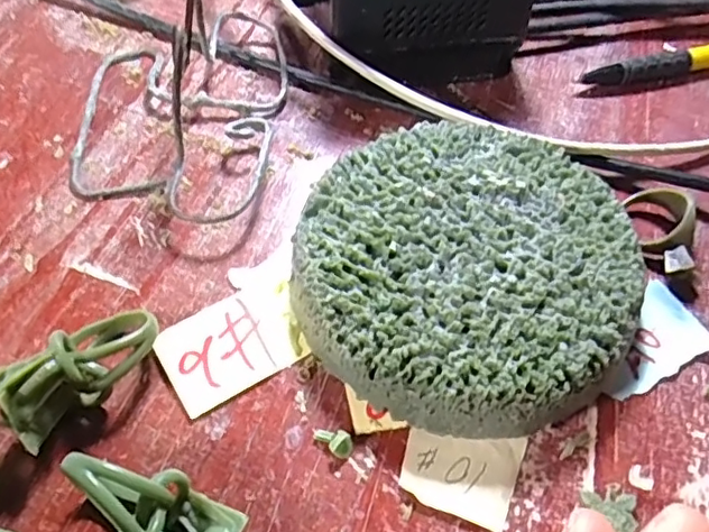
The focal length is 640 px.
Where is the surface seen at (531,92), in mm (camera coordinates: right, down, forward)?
(73, -71, 264)

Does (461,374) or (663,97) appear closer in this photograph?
(461,374)

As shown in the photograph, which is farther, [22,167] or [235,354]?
[22,167]

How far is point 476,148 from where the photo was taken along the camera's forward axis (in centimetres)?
21.6

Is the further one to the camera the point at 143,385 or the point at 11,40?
the point at 11,40

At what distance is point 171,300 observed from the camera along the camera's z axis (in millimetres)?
204

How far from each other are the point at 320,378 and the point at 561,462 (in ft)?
0.23

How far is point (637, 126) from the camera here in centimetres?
25.5

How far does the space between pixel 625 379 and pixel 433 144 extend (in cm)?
9.4

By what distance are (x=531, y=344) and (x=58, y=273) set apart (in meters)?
0.15

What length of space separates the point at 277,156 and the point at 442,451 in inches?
4.83

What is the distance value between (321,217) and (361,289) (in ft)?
0.09

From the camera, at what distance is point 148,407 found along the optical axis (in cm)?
18.4

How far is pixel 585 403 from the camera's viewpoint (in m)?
0.19

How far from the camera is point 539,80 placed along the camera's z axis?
10.56 inches

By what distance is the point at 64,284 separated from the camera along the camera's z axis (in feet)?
0.67

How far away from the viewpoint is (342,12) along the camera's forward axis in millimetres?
234

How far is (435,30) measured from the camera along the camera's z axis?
0.24 m

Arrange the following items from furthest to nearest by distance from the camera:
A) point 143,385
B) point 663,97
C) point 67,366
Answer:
1. point 663,97
2. point 143,385
3. point 67,366

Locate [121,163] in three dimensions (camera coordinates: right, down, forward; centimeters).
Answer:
(-8.6, -3.8, 23.6)

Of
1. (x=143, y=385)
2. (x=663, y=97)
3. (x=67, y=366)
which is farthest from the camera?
(x=663, y=97)

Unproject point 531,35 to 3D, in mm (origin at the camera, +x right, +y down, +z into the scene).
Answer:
(77, -101, 281)
